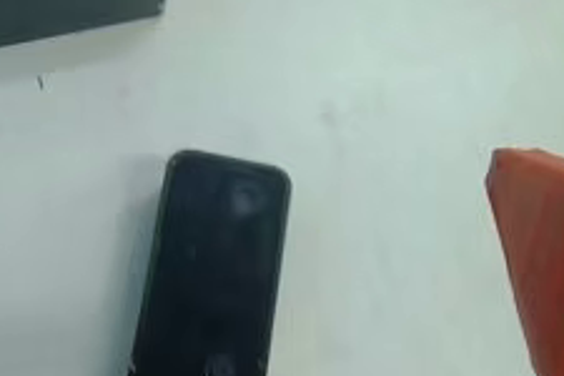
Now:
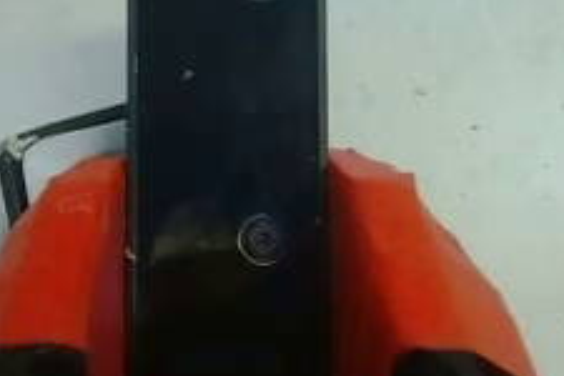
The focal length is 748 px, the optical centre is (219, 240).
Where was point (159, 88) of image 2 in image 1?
moved
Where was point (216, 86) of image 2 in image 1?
moved
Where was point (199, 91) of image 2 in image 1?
moved
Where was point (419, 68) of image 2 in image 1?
out of view
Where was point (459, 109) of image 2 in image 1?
out of view
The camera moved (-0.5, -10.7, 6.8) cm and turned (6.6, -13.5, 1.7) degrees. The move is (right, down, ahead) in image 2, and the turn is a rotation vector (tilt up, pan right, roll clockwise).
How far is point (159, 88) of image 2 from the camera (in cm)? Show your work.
Same point in image 1: it moved, so can't triangulate
Estimated depth ≈ 11.3 cm
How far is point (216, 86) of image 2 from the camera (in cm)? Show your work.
Same point in image 1: it moved, so can't triangulate
Estimated depth ≈ 11.3 cm
